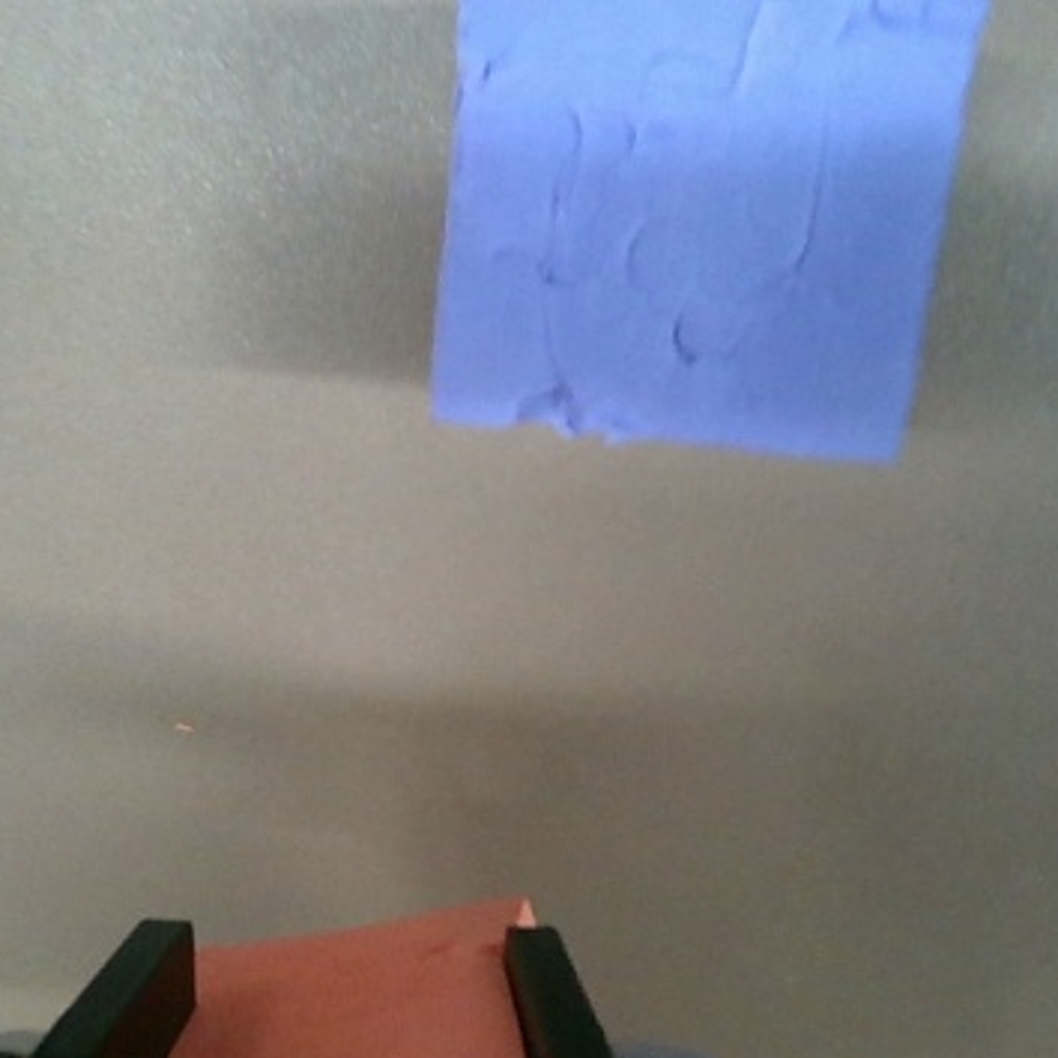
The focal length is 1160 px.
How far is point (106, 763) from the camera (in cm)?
23.9
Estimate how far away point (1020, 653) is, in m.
0.217
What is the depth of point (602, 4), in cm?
13.5
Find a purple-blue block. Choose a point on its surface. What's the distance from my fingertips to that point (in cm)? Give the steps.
Where the fingertips would meet: pixel (346, 1024), depth ≈ 16.4 cm
Purple-blue block: pixel (712, 127), depth ≈ 13.8 cm
Forward = object depth - fingertip depth = 13.8 - 16.4 = -2.6 cm
Right of the fingertips ≈ 4.6 cm
Down from the fingertips ≈ -11.7 cm
Straight-line distance = √(forward² + right² + down²) = √((-2.6)² + 4.6² + (-11.7)²) = 12.8 cm
